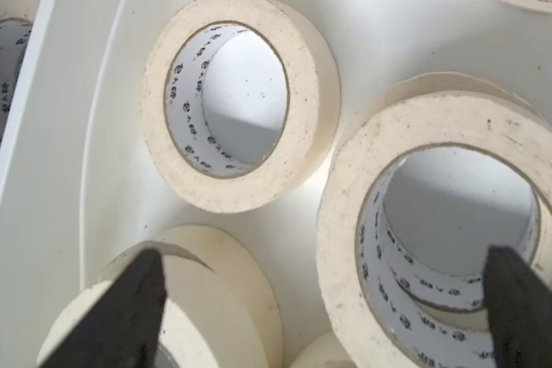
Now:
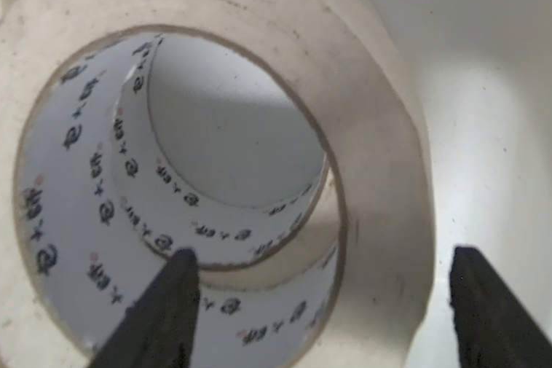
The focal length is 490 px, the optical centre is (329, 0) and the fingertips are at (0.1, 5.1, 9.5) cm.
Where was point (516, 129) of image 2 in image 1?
out of view
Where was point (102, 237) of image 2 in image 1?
[380, 268]
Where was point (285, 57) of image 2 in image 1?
[543, 177]
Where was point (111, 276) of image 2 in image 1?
[387, 294]
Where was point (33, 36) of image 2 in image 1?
[384, 135]
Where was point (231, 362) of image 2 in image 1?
[476, 366]
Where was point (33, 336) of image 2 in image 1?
[355, 317]
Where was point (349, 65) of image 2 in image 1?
out of view
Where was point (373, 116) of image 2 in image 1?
out of view
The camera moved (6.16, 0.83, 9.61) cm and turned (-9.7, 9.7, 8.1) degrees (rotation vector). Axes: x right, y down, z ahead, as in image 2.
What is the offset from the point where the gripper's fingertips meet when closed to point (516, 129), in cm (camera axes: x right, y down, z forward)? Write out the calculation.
In image 1: out of view, so can't triangulate
Depth ~ 15.9 cm
Right of the camera ~ 6.1 cm
Down from the camera ~ 3.9 cm
From the fingertips = (right, down, depth) - fingertips = (6.1, 3.9, 15.9) - (0.1, 5.1, 9.5) = (6.0, -1.2, 6.4) cm
Between the fingers? no
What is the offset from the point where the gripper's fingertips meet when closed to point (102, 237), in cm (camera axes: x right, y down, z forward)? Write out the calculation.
In image 1: (380, 268)
Lens distortion: small
Corrected for the turn = (380, 268) rotated by (9.7, -9.7, -8.1) degrees = (325, 164)
Disparity in x = 325 - 102 = 223 px
Pixels from centre = 325 - 329 = -4 px
Depth = (focal length * move right - pixels from centre * move ahead) / disparity = (490 * 6.16 - (-4) * 9.61) / 223 = (3018.4 - (-38.44)) / 223 = 3056.84 / 223 = 13.7 cm
Right of the camera ~ -6.3 cm
Down from the camera ~ 6.2 cm
From the fingertips = (right, down, depth) - fingertips = (-6.3, 6.2, 13.7) - (0.1, 5.1, 9.5) = (-6.4, 1.1, 4.2) cm
Between the fingers? no
